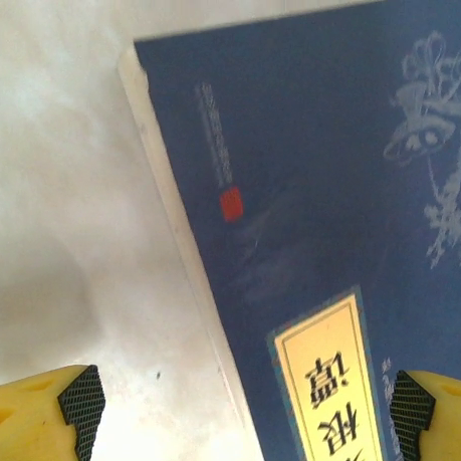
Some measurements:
The book located at (352, 231) is the target. How far do I shift sideways and vertically to align?

Right 0.031 m / up 0.024 m

Along the gripper's pointing direction, would the book located at (352, 231) lie beyond a 0.05 m advance?

No

